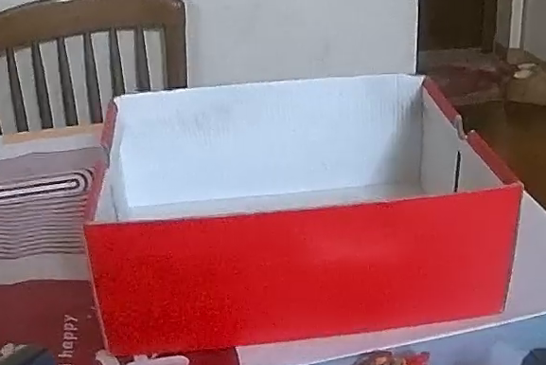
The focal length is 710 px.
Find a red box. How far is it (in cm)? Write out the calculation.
Position in the image: (240, 258)
Endpoints: (84, 230), (521, 189)
Apparent size = √((521 − 84)² + (230 − 189)²) = 439 px
True size ≈ 27.1 cm
Distance from the camera = focal length × true size ÷ apparent size = 710 × 27.1 ÷ 439 = 43.8 cm
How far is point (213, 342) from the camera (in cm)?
45.8
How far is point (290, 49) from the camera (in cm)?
150.3
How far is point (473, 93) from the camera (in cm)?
289.5
